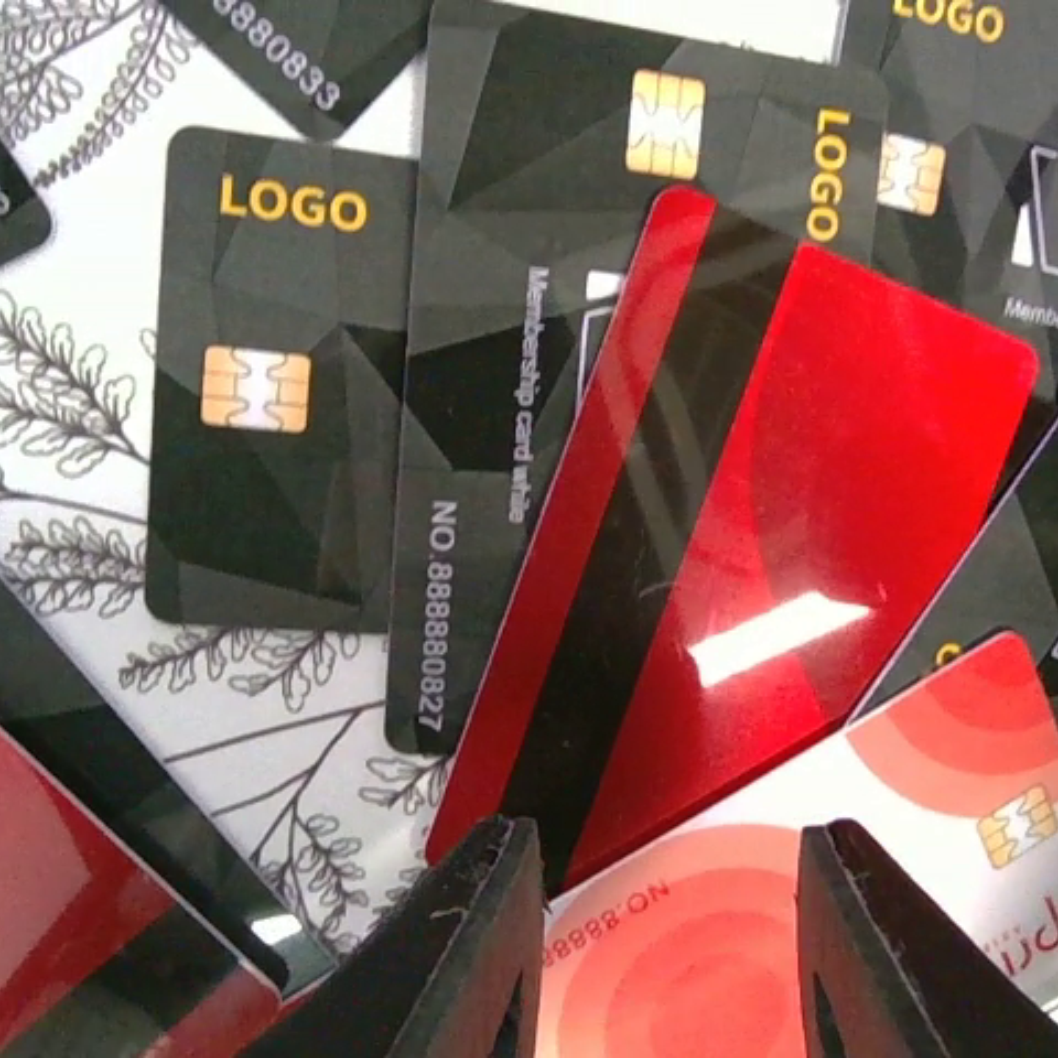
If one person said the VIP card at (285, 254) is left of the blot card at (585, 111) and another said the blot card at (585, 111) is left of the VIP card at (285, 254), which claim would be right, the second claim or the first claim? the first claim
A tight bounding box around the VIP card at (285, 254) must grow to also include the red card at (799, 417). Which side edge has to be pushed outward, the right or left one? right
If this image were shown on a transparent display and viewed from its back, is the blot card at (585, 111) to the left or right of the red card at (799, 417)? right
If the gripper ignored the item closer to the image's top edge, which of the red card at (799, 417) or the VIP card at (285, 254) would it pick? the red card
